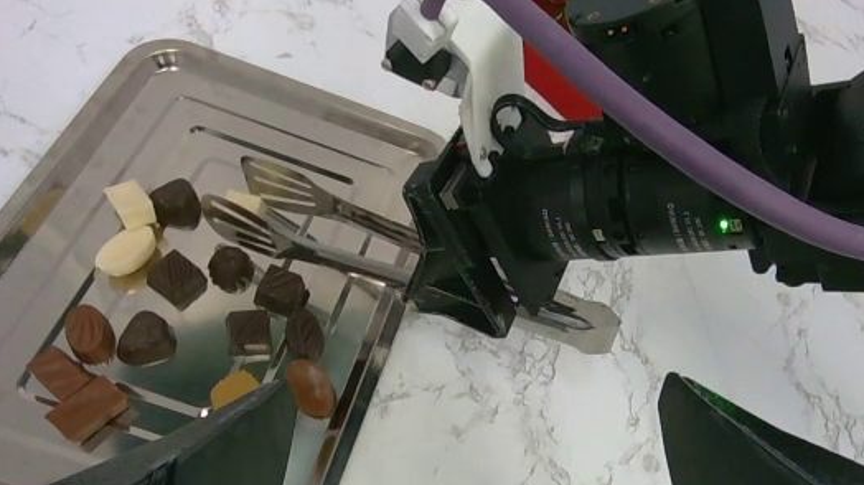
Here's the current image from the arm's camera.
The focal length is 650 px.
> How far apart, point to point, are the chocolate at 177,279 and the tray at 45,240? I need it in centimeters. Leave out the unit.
9.4
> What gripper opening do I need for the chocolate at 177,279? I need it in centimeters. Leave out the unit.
3.2
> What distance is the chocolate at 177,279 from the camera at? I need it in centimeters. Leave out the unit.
40.2
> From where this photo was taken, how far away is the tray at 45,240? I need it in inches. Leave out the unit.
16.1
